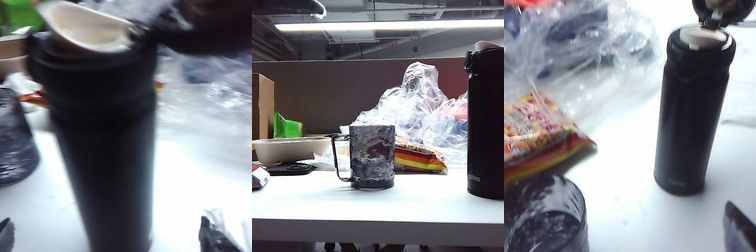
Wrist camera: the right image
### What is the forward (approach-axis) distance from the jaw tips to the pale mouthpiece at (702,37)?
20.6 cm.

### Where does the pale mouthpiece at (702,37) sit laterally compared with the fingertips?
7.4 cm right.

